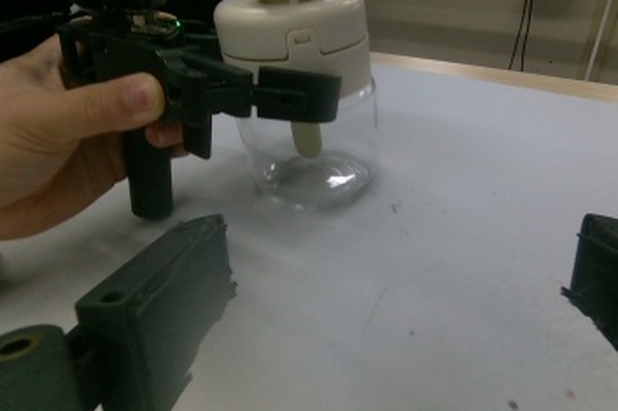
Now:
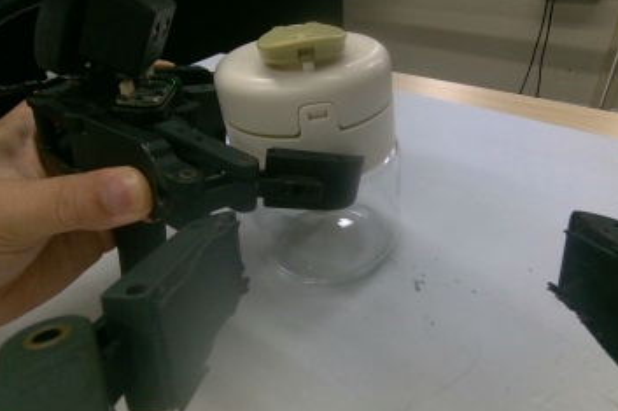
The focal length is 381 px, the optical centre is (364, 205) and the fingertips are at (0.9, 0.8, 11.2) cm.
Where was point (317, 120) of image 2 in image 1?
[302, 45]
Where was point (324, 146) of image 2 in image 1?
[308, 67]
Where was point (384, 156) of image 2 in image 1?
[359, 87]
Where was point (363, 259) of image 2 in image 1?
[345, 189]
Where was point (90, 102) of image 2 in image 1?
[109, 29]
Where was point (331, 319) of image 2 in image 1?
[318, 233]
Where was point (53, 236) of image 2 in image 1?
[81, 141]
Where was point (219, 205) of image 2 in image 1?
[220, 108]
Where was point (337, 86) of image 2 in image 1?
[318, 16]
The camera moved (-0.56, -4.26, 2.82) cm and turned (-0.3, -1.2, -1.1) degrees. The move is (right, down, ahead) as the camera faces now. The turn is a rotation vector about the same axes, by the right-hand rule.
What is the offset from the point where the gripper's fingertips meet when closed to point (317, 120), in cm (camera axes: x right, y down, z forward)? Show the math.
In image 1: (302, 45)
Lens distortion: small
With the camera's turn undone = (302, 45) rotated by (0.3, 1.2, 1.1) degrees = (313, 42)
Shift in y = 42 - 120 = -78 px
Pixels from centre = 42 - 205 = -163 px
Depth = (focal length · move down - pixels from centre · move ahead) / shift = (381 · (-4.26) - (-163) · 2.82) / (-78) = (-1623.06 - (-459.66)) / (-78) = -1163.4 / (-78) = 14.9 cm
Right of the camera = (x - centre x) · depth / focal length = (317 - 364) · 14.9 / 381 = -1.8 cm
Down from the camera = (y - centre y) · depth / focal length = (120 - 205) · 14.9 / 381 = -3.3 cm
From the fingertips = (right, down, depth) - fingertips = (-1.8, -3.3, 14.9) - (0.9, 0.8, 11.2) = (-2.7, -4.1, 3.7) cm
If I closed now, would that point be between the fingertips? no
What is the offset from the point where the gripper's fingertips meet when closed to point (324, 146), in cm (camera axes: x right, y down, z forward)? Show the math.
In image 1: (308, 67)
Lens distortion: small
With the camera's turn undone = (308, 67) rotated by (0.3, 1.2, 1.1) degrees = (319, 64)
Shift in y = 64 - 146 = -82 px
Pixels from centre = 64 - 205 = -141 px
Depth = (focal length · move down - pixels from centre · move ahead) / shift = (381 · (-4.26) - (-141) · 2.82) / (-82) = (-1623.06 - (-397.62)) / (-82) = -1225.44 / (-82) = 14.9 cm
Right of the camera = (x - centre x) · depth / focal length = (324 - 364) · 14.9 / 381 = -1.6 cm
Down from the camera = (y - centre y) · depth / focal length = (146 - 205) · 14.9 / 381 = -2.3 cm
From the fingertips = (right, down, depth) - fingertips = (-1.6, -2.3, 14.9) - (0.9, 0.8, 11.2) = (-2.5, -3.1, 3.7) cm
If I closed now, would that point be between the fingertips? no
